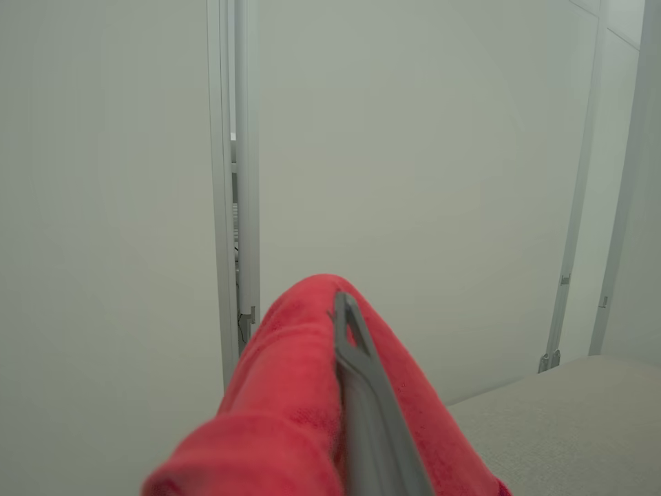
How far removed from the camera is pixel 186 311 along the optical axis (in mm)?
564

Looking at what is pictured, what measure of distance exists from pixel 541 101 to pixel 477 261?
445 mm

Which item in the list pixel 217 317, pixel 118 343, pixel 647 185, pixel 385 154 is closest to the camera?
pixel 118 343

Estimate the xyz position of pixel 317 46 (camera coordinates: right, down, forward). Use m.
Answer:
(-0.023, -0.347, 0.579)

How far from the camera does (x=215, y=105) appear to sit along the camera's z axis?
20.67 inches

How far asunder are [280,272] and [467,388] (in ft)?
2.328

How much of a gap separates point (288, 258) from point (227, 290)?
0.406 feet

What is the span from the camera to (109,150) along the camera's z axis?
1.513 feet

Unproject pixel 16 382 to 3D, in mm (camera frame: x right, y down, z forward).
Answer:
(-443, 190, 455)

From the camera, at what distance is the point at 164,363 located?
1.844 ft

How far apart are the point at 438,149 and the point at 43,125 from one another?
0.699m

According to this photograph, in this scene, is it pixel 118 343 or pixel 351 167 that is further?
pixel 351 167

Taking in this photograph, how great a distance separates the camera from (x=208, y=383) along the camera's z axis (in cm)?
61.1

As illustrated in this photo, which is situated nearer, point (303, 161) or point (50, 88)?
point (50, 88)

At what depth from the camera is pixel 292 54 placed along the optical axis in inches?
22.10

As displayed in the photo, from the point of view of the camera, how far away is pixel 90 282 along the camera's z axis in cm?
48.2

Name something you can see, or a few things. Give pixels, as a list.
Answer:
- seat (609, 420)

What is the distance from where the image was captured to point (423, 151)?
73.8 centimetres
